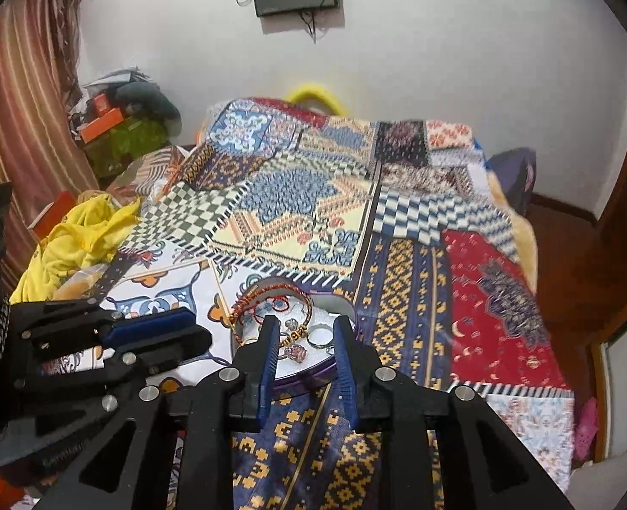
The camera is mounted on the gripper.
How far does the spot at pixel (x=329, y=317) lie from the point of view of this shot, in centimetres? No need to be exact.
I'd say 20 centimetres.
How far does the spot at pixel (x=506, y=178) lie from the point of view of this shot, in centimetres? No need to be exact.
I'd say 99 centimetres.
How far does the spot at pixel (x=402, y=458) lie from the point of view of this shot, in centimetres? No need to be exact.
I'd say 5 centimetres.
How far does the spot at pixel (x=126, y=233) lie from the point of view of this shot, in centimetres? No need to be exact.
I'd say 49 centimetres.
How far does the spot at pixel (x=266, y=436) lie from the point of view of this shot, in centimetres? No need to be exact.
I'd say 15 centimetres.
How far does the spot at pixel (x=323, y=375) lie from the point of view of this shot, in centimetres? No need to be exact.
I'd say 17 centimetres.
